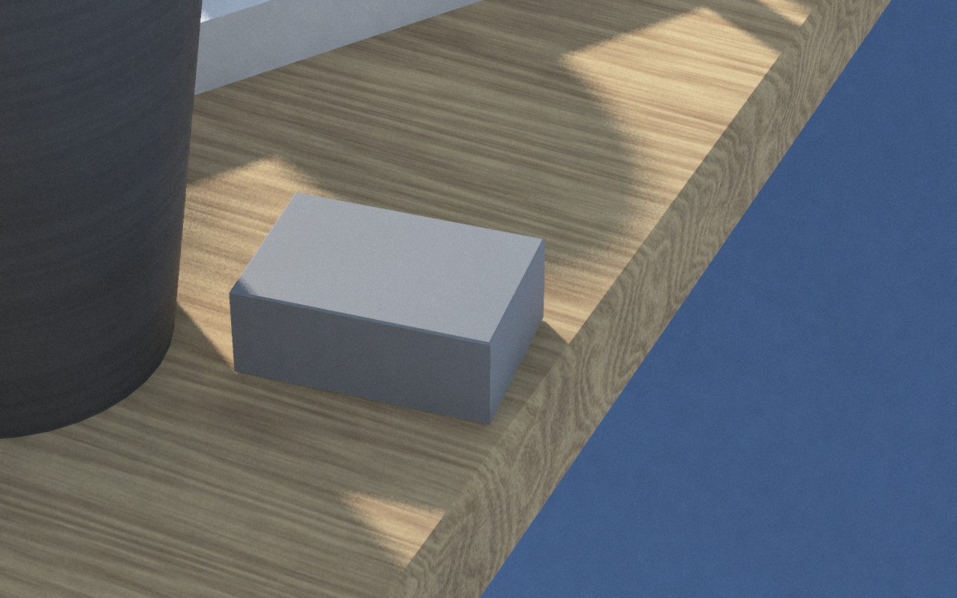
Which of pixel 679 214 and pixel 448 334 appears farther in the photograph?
pixel 679 214

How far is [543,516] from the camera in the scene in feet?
4.501

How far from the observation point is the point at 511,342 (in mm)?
484

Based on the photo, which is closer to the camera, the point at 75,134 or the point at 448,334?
the point at 75,134

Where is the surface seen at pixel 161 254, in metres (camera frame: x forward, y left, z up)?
(0.475, 0.057, 0.008)

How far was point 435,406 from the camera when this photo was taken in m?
0.482

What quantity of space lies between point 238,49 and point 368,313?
0.370 ft

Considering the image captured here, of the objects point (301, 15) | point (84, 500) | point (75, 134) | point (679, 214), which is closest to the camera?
point (75, 134)

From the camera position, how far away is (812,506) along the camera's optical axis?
1.286 m

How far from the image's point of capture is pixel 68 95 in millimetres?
429

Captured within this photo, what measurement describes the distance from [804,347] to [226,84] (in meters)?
0.696

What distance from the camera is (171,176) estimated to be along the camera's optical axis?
1.529 feet

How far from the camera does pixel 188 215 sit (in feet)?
1.750

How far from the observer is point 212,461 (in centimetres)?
47.3

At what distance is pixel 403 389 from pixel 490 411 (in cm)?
1.7

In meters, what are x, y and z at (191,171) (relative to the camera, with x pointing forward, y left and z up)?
(0.546, 0.059, 0.026)

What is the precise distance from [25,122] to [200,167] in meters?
0.120

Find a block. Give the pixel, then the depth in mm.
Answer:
[389,306], 478 mm
